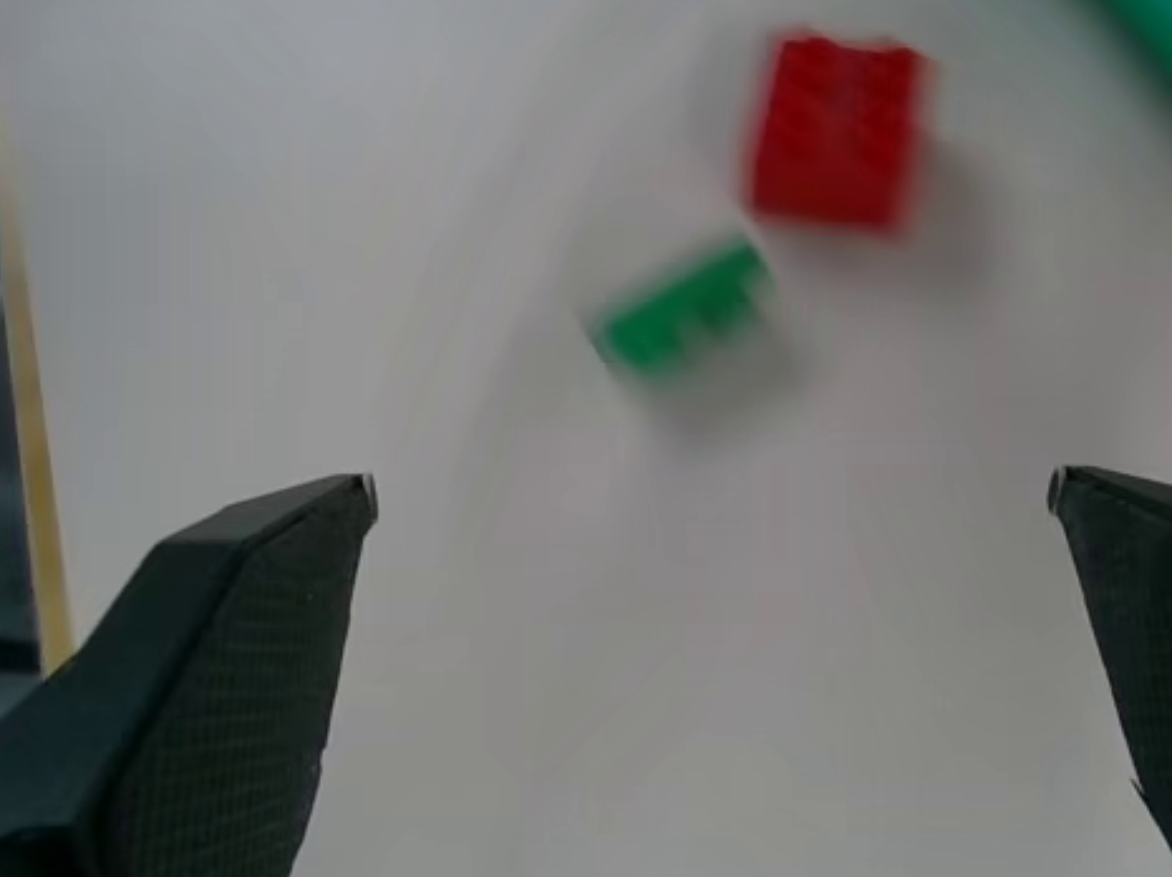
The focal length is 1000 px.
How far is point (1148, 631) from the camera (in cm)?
8.6
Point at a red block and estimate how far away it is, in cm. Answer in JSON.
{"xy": [833, 157], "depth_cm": 19.2}
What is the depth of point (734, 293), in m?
0.193
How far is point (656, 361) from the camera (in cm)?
19.3
